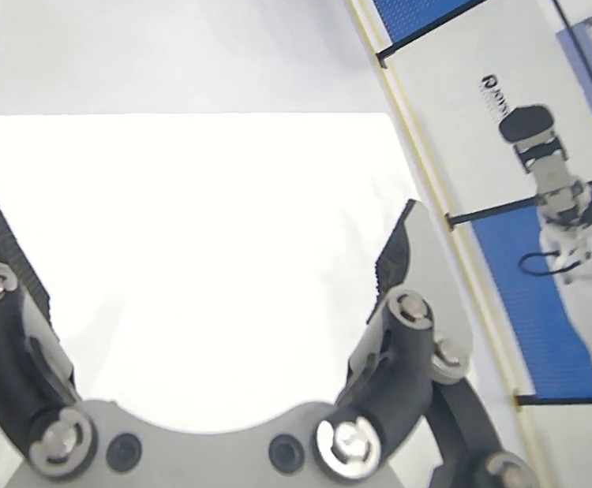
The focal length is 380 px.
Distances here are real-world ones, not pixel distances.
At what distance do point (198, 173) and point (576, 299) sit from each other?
60.4 cm

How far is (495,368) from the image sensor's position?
10.624ft

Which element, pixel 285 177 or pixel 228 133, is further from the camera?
pixel 285 177

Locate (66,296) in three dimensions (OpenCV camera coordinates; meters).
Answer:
(-0.137, 0.034, 0.211)

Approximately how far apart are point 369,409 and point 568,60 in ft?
10.777

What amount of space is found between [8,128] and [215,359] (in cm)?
22.7

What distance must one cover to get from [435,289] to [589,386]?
145.48 inches

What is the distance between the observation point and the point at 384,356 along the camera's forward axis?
0.087m

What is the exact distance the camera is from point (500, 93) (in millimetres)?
2813

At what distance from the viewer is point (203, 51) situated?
1338 millimetres

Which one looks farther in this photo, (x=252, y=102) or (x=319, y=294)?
(x=252, y=102)

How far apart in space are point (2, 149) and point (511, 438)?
3.611 metres

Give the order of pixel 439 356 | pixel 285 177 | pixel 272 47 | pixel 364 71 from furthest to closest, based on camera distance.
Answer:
pixel 364 71, pixel 272 47, pixel 285 177, pixel 439 356

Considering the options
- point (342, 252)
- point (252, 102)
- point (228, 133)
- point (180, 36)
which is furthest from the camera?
point (252, 102)

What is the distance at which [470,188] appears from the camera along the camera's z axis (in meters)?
3.138

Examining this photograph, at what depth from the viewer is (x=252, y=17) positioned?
169.0cm

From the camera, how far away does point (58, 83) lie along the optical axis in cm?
83.0

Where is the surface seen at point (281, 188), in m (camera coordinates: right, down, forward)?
(-0.016, -0.065, 0.444)

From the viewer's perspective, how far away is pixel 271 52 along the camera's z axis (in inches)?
69.07

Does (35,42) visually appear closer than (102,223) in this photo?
No

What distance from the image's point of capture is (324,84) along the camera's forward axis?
84.32 inches

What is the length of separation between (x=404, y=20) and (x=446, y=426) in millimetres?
3483

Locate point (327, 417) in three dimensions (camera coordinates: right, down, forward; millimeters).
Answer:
(5, 28, 67)
